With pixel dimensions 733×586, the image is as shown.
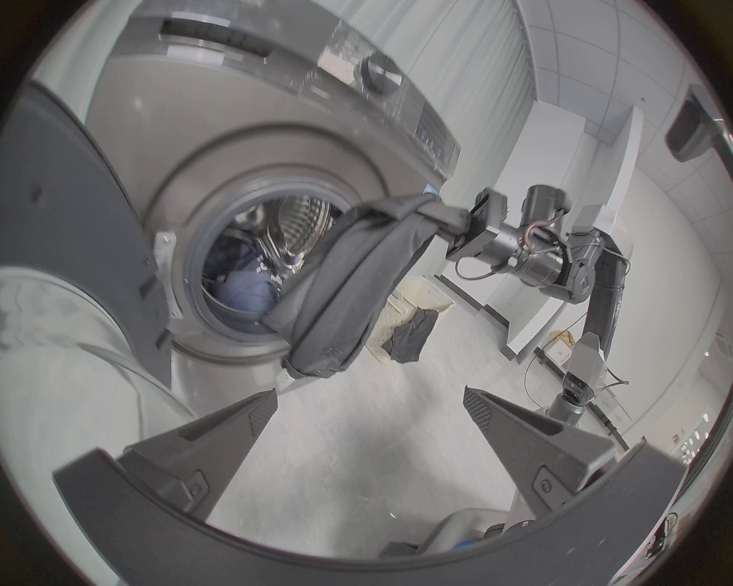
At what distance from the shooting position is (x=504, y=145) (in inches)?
59.68

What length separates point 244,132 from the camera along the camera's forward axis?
5.95 inches

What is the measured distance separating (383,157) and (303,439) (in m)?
0.717

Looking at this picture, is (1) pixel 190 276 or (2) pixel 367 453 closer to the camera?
(1) pixel 190 276

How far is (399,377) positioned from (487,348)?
116.9cm

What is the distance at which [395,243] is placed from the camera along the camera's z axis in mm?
193

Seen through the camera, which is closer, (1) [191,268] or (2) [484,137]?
(1) [191,268]

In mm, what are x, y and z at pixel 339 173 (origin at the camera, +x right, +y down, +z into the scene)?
(-39, -173, 261)

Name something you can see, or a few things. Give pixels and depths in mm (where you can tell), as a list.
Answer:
- white laundry basket (408, 293)
- dark garment (412, 335): 740 mm

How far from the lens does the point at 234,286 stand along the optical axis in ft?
1.313

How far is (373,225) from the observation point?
205 millimetres

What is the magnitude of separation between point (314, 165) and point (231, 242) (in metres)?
0.427

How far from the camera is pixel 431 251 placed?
197.6cm

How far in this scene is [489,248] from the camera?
0.195 m

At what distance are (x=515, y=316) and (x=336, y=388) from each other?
7.681 feet

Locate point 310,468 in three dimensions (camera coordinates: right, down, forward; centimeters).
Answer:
(-15.5, 49.2, 42.3)

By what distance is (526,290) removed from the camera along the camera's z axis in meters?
2.027

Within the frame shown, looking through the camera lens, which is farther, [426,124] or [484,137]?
[484,137]
